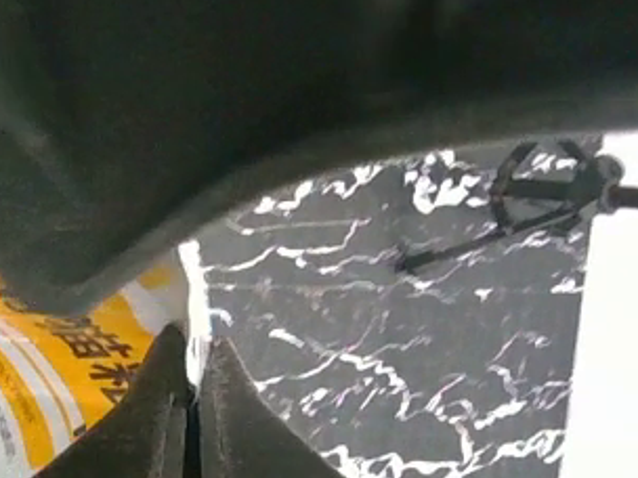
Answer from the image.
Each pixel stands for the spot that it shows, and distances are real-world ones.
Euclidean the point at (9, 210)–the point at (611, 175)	0.495 metres.
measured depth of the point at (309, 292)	0.511 metres.
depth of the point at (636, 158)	0.690 metres.
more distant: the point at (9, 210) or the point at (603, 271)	The point at (603, 271).
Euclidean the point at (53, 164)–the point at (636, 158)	0.667 metres.
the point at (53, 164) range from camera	0.086 metres.
